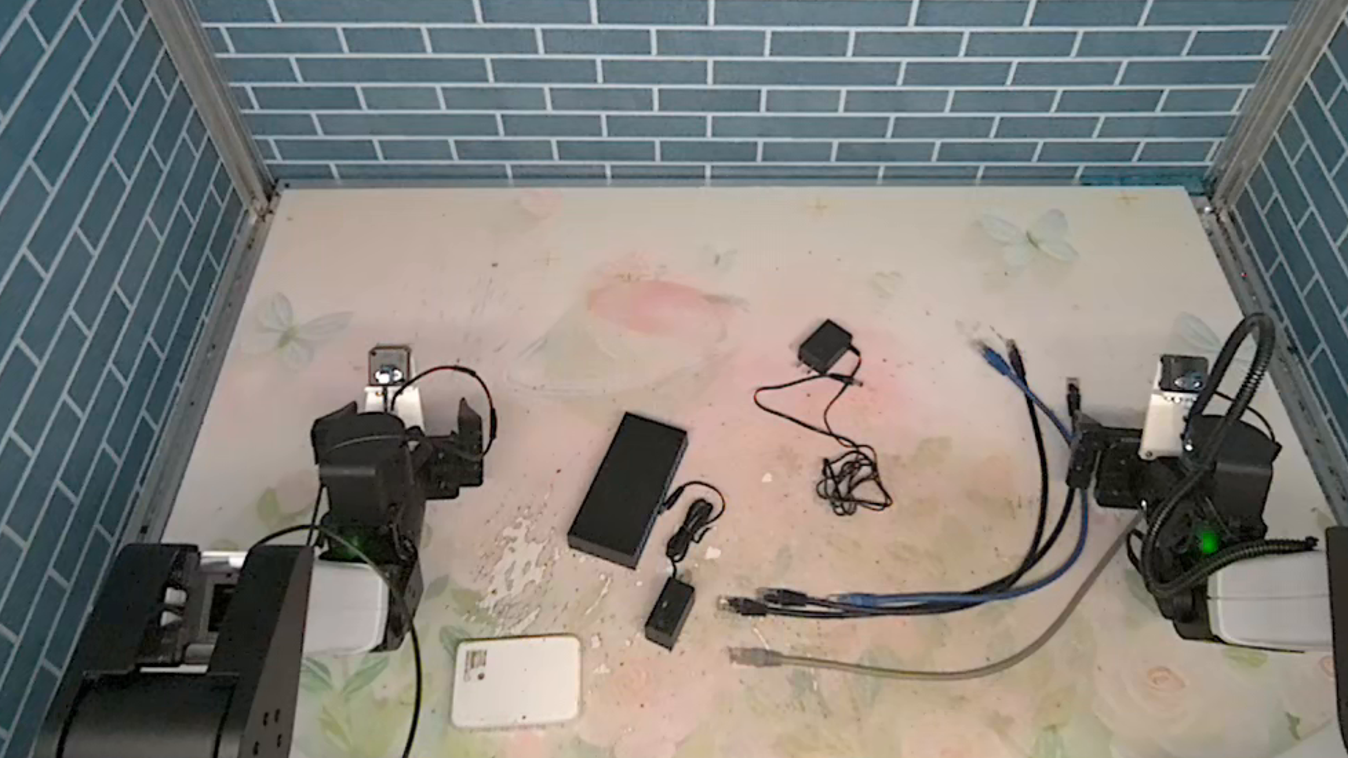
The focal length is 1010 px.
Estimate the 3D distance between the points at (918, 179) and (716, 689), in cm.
68.3
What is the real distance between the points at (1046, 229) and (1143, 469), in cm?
41.9
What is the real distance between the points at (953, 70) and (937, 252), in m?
0.21
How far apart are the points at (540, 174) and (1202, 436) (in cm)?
81.8
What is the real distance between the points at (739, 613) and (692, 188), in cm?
56.0
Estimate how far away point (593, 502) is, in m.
0.95
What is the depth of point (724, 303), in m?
1.13
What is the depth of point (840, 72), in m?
1.15
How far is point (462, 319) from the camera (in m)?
1.12
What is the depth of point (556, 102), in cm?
119.2
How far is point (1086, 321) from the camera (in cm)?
112.4
